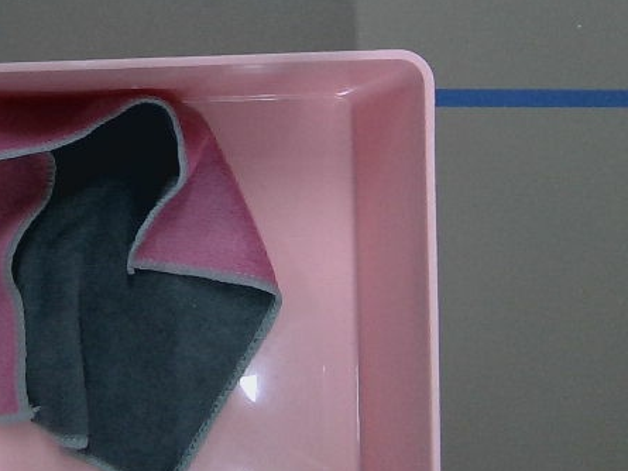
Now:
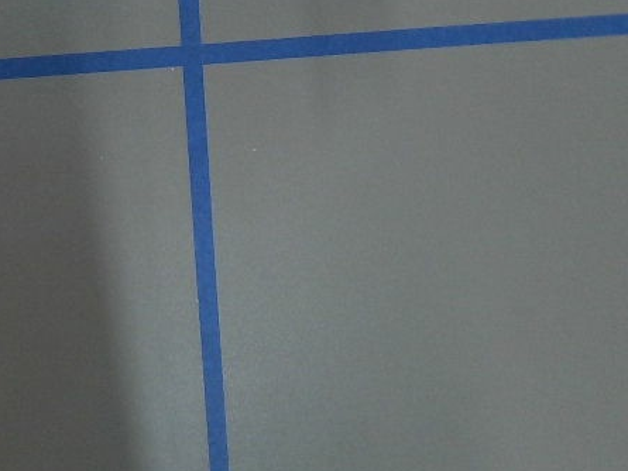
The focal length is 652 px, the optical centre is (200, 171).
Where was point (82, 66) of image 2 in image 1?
[585, 102]
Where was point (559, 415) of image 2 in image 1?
out of view
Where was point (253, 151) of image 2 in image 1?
out of view
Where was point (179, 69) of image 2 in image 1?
out of view
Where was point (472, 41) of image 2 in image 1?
out of view
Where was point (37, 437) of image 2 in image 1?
[506, 425]
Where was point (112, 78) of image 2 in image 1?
[609, 113]
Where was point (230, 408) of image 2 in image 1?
out of view
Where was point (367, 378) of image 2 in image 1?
out of view
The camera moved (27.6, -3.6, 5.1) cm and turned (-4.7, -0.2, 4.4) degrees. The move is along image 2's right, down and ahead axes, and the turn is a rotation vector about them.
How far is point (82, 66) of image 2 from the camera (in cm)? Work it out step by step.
In image 1: (585, 102)
Lens distortion: small
Without the rotation = (585, 102) rotated by (4.7, 0.2, -4.4) degrees = (585, 17)
Shift in x = 585 - 82 = 503 px
Pixels from centre = 585 - 200 = 385 px
Depth = (focal length * move right - pixels from centre * move ahead) / shift = (652 * 27.6 - 385 * 5.1) / 503 = (17995.2 - 1963.5) / 503 = 16031.7 / 503 = 31.9 cm
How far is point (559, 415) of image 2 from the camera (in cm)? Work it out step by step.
In image 1: out of view, so can't triangulate
Depth by eye ≈ 34.0 cm
